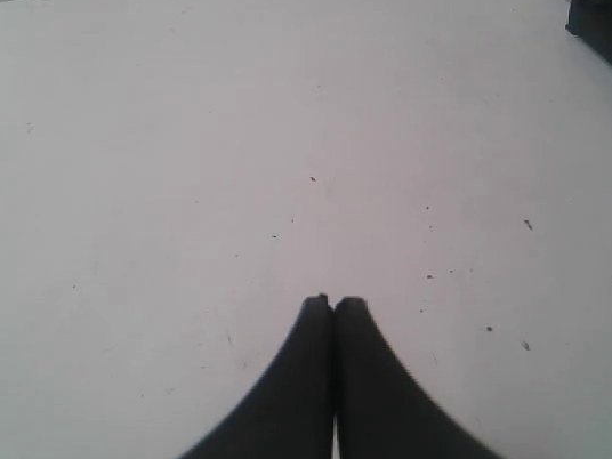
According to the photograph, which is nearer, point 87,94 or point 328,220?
point 328,220

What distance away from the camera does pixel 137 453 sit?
0.861ft

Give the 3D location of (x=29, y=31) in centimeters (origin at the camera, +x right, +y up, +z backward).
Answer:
(-31.6, 22.7, -64.5)

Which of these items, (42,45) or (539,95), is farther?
(42,45)

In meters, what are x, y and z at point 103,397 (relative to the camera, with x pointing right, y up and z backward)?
(-0.098, -0.081, -0.285)

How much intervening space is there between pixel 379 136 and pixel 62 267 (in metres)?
0.232

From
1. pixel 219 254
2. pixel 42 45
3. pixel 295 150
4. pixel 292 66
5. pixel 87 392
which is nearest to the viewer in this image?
pixel 87 392

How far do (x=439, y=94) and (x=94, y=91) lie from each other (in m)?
0.317

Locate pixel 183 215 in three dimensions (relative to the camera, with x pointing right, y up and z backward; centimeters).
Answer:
(-8.3, 1.0, -38.3)

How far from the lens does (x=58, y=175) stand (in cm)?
44.0

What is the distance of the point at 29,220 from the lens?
1.332 feet

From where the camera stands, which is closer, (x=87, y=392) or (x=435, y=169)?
(x=87, y=392)

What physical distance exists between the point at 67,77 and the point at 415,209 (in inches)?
15.48

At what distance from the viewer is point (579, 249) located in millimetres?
305

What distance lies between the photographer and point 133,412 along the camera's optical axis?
27.7 centimetres

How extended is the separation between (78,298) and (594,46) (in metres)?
0.426

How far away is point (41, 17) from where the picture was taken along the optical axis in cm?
66.9

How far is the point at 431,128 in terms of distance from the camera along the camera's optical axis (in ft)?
1.341

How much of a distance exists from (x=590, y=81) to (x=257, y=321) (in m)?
0.313

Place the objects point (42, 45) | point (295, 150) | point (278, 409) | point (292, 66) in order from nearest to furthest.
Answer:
point (278, 409) → point (295, 150) → point (292, 66) → point (42, 45)

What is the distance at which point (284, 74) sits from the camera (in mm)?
498

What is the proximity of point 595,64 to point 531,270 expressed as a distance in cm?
22.9

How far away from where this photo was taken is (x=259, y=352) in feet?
0.949
